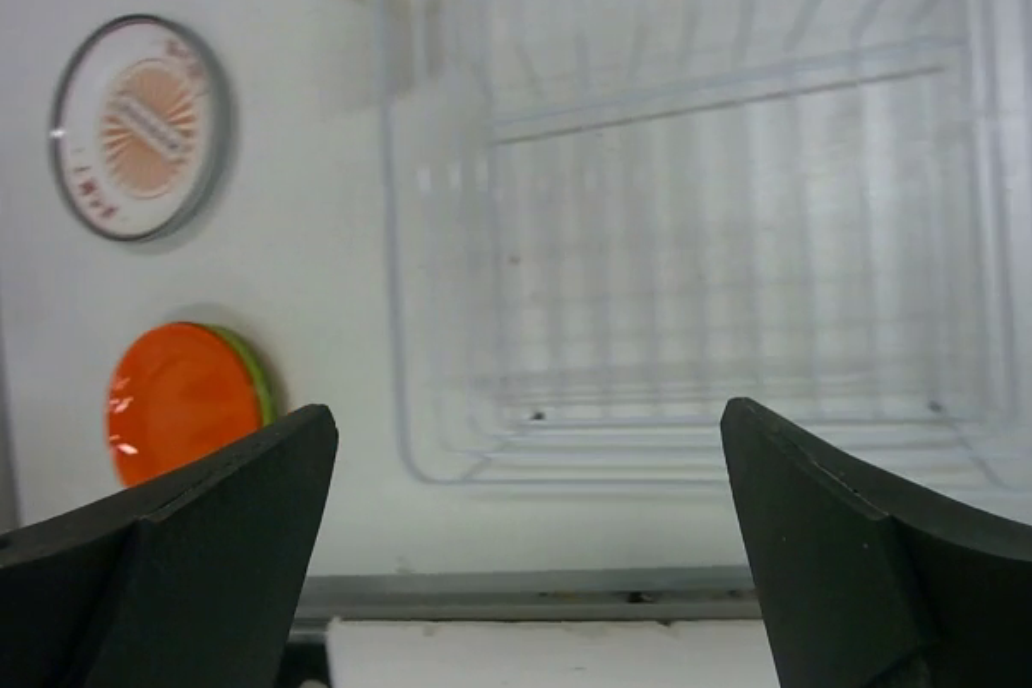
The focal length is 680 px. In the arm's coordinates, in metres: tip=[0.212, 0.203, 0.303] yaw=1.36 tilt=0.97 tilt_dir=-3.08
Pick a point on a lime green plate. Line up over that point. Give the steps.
Lime green plate: at (262, 380)
Going straight down, the gripper lands at: (712, 377)
Gap right in the image ≈ -0.330 m
Gap up in the image ≈ -0.001 m
Image right, in the arm's axes = (cos(yaw), sin(yaw)) = (cos(1.36), sin(1.36)) = (0.209, 0.978)
Image up, in the arm's axes = (-sin(yaw), cos(yaw)) = (-0.978, 0.209)
Move = gap right × image right + gap up × image up = -0.330 × (0.209, 0.978) + (-0.001) × (-0.978, 0.209) = (-0.068, -0.323) m
New position = tip + move = (0.212, 0.203) + (-0.068, -0.323) = (0.144, -0.120) m
Length of the move = √((-0.068)² + (-0.323)²) = 0.330 m
Lined up before moving (within 0.02 m)? 0.330 ≥ 0.02, so no
